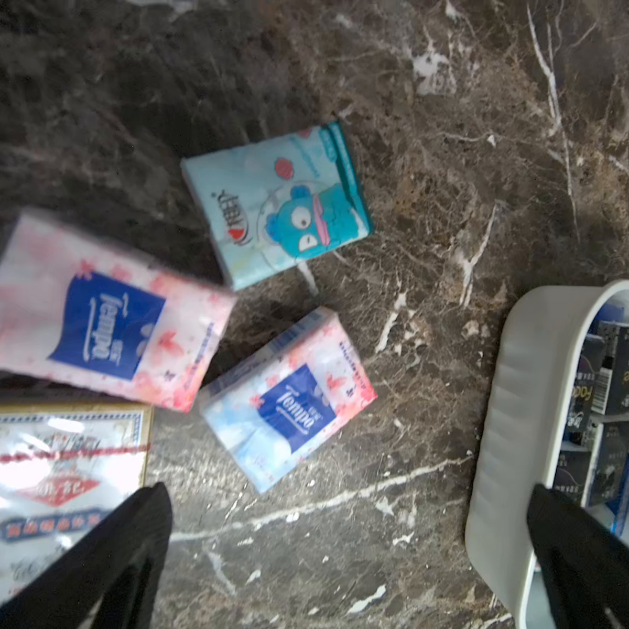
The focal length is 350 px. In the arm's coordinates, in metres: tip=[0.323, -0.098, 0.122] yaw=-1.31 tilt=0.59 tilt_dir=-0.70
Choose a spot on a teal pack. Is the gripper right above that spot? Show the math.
Teal pack: at (279, 203)
Going straight down, the gripper lands at: (274, 400)
Gap right in the picture ≈ 0.004 m
Gap up in the picture ≈ 0.082 m
Picture right, in the arm's axes = (cos(yaw), sin(yaw)) = (cos(-1.31), sin(-1.31)) = (0.258, -0.966)
Picture up, in the arm's axes = (-sin(yaw), cos(yaw)) = (0.966, 0.258)
Move = gap right · picture right + gap up · picture up = 0.004 · (0.258, -0.966) + 0.082 · (0.966, 0.258) = (0.080, 0.017) m
New position = tip + move = (0.323, -0.098) + (0.080, 0.017) = (0.403, -0.081) m
Distance to move = √(0.080² + 0.017²) = 0.082 m
Lined up (within 0.02 m)? 0.082 ≥ 0.02, so no
